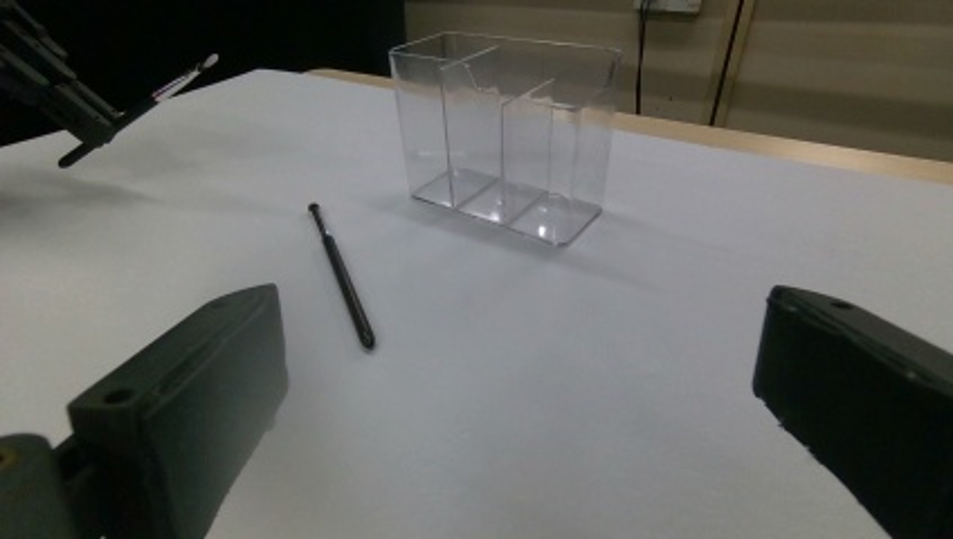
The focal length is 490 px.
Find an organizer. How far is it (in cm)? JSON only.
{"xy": [504, 99], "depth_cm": 26.1}
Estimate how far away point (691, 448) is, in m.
0.183
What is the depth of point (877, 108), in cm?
119.8
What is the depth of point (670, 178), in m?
0.356
